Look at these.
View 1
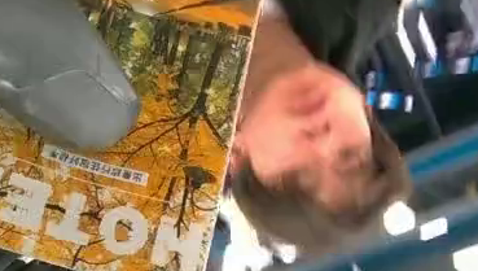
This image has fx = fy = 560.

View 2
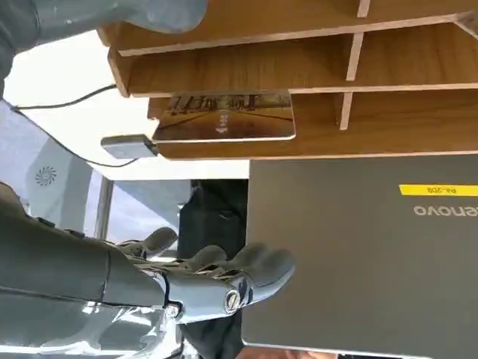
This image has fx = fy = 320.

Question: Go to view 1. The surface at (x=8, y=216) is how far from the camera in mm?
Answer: 106 mm

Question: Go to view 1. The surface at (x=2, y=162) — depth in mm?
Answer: 108 mm

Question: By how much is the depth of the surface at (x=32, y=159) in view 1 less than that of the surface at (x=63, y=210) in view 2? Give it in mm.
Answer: 1163 mm

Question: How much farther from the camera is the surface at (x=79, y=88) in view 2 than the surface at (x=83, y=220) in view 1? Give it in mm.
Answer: 241 mm

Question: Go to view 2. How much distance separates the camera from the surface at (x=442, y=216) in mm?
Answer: 293 mm

